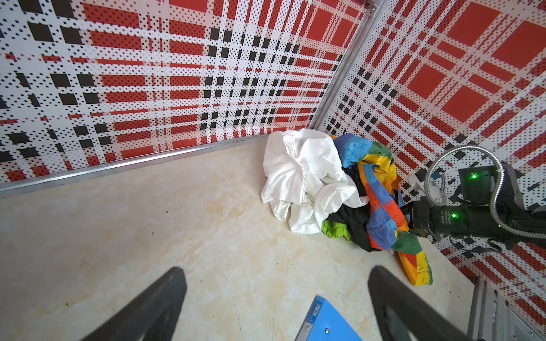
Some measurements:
<question>Of point (254,92) and the rainbow cloth seen at (381,203), which sits deeper in the scene?</question>
<answer>Point (254,92).</answer>
<question>Is it point (198,282) or point (140,138) that's closer to the camera?</question>
<answer>Point (198,282).</answer>
<question>Work out how far point (497,255) is from the camera's viewpoint. In cm, please.</question>
<answer>54.0 centimeters.</answer>
<question>ok so point (275,110) and point (247,289), which one is further away from the camera in this shot</question>
<answer>Point (275,110).</answer>
<question>distance camera point (173,26)
In cm, please.</question>
<answer>35.4 centimeters.</answer>
